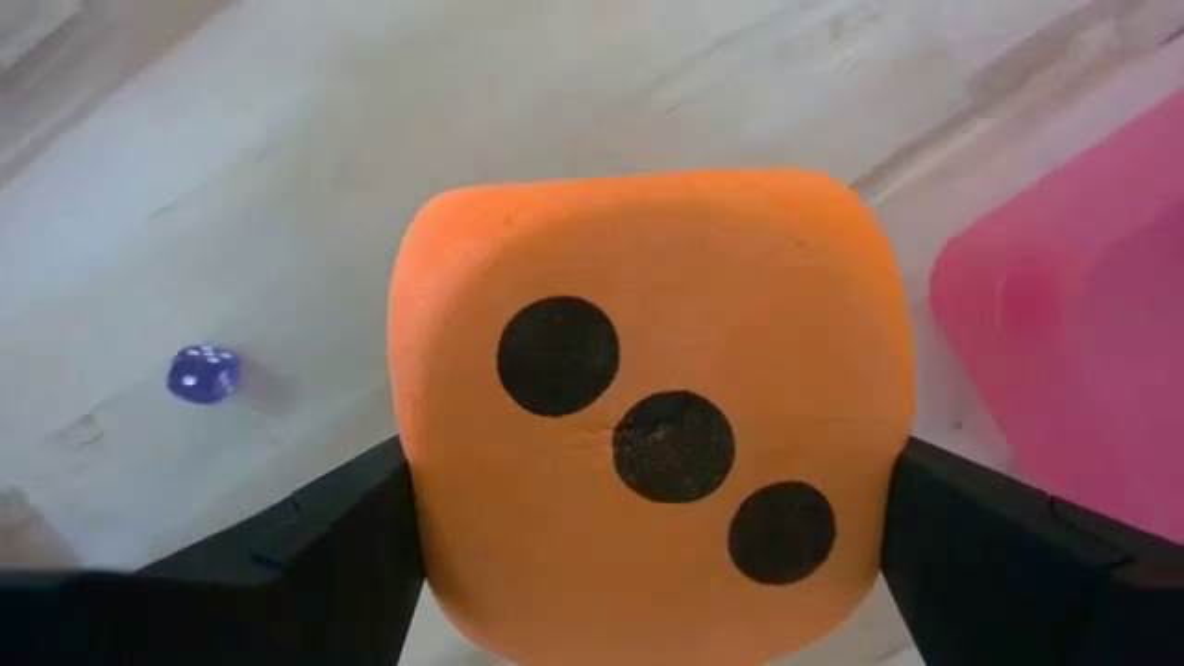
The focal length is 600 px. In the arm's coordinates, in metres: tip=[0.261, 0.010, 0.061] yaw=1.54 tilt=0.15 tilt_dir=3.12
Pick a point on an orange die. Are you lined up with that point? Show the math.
Orange die: pixel (652, 350)
Going straight down, the gripper lands at: (653, 443)
Offset right in the picture: about -0.003 m
Offset up in the picture: about 0.023 m
Picture right, in the arm's axes = (cos(yaw), sin(yaw)) = (cos(1.54), sin(1.54)) = (0.031, 1.000)
Picture up, in the arm's axes = (-sin(yaw), cos(yaw)) = (-1.000, 0.031)
Move = offset right * picture right + offset up * picture up = -0.003 * (0.031, 1.000) + 0.023 * (-1.000, 0.031) = (-0.023, -0.002) m
Goal = tip + move = (0.261, 0.010) + (-0.023, -0.002) = (0.238, 0.008) m
Distance to move = sqrt((-0.023)^2 + (-0.002)^2) = 0.023 m
Lined up (within 0.02 m)? 0.023 >= 0.02, so no
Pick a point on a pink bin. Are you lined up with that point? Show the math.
Pink bin: pixel (1059, 278)
Going straight down, the gripper lands at: (653, 443)
Offset right in the picture: about 0.129 m
Offset up in the picture: about 0.022 m
Picture right, in the arm's axes = (cos(yaw), sin(yaw)) = (cos(1.54), sin(1.54)) = (0.031, 1.000)
Picture up, in the arm's axes = (-sin(yaw), cos(yaw)) = (-1.000, 0.031)
Move = offset right * picture right + offset up * picture up = 0.129 * (0.031, 1.000) + 0.022 * (-1.000, 0.031) = (-0.018, 0.130) m
Goal = tip + move = (0.261, 0.010) + (-0.018, 0.130) = (0.243, 0.140) m
Distance to move = sqrt((-0.018)^2 + 0.130^2) = 0.131 m
Lined up (within 0.02 m)? 0.131 >= 0.02, so no
